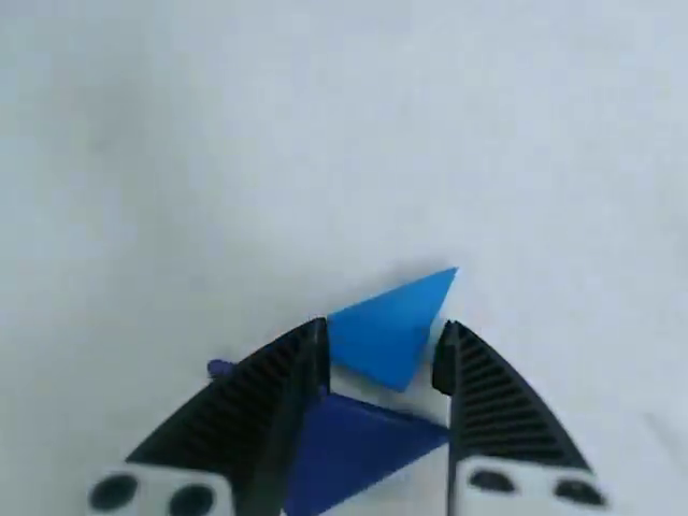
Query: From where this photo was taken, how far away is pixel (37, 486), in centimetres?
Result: 14.6
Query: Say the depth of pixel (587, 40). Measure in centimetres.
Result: 13.0
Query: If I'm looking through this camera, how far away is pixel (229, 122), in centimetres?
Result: 14.4
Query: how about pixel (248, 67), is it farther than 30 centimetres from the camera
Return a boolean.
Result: false
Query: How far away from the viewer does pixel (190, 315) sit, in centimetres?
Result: 13.9
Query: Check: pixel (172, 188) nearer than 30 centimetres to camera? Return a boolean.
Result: true
